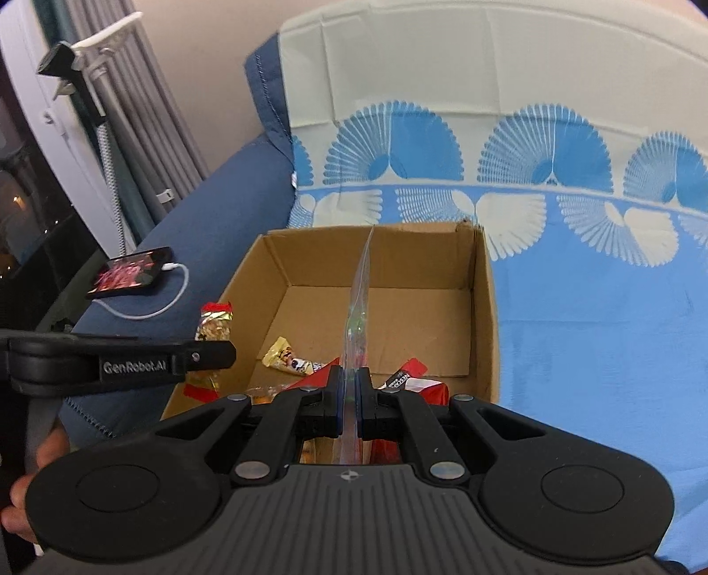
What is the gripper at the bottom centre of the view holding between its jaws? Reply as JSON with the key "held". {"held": "a thin, clear plastic-like item"}
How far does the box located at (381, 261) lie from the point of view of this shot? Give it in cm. 42.3
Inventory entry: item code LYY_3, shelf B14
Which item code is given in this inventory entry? LYY_3
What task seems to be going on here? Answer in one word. Packing
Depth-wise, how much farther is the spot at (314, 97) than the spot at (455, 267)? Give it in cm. 16.5
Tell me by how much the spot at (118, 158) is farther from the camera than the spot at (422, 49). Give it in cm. 18.6
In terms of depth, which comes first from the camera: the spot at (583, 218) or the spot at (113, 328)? spot at (113, 328)
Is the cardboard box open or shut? The cardboard box is open.
